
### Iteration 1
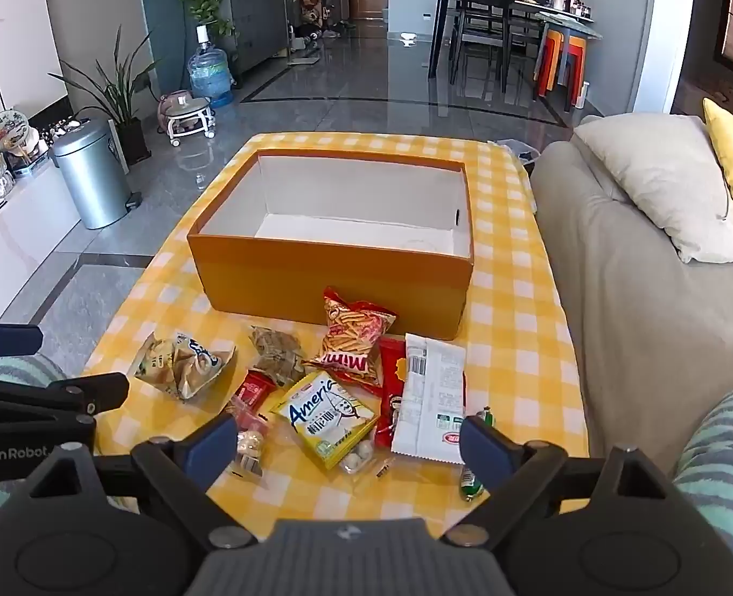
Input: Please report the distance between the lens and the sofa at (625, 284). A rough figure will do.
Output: 57 centimeters
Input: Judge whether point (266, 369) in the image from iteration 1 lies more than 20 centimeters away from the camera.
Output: Yes
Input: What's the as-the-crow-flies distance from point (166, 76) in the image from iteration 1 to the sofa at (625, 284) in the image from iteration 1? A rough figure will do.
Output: 273 centimeters

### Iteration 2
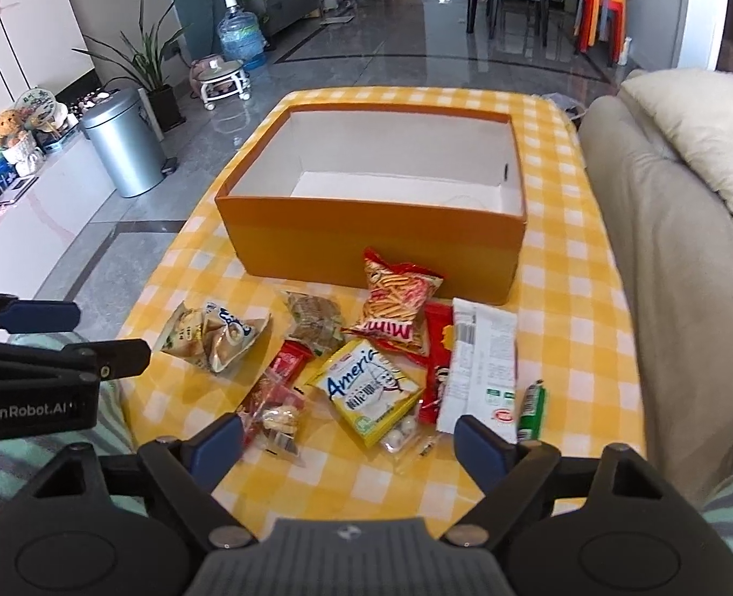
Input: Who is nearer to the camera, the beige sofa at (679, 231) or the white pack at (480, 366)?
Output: The white pack
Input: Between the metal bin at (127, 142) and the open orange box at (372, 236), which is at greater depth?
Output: The metal bin
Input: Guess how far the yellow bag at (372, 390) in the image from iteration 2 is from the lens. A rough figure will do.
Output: 33 centimeters
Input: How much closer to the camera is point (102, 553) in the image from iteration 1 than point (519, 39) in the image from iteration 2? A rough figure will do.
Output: 231 centimeters
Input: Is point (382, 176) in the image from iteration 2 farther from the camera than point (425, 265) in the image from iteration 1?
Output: Yes
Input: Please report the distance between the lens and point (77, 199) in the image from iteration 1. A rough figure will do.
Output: 126 centimeters
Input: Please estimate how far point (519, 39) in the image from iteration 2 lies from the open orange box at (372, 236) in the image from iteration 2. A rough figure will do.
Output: 292 centimeters
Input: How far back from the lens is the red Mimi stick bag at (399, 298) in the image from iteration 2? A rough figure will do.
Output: 36 centimeters
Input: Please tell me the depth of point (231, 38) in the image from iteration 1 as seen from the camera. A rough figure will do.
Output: 230 centimeters
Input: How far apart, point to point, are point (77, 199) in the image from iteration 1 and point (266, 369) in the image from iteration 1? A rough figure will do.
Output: 143 centimeters
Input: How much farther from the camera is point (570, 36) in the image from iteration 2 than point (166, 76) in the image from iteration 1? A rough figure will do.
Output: 34 centimeters
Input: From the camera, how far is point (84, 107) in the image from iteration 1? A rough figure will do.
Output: 147 centimeters
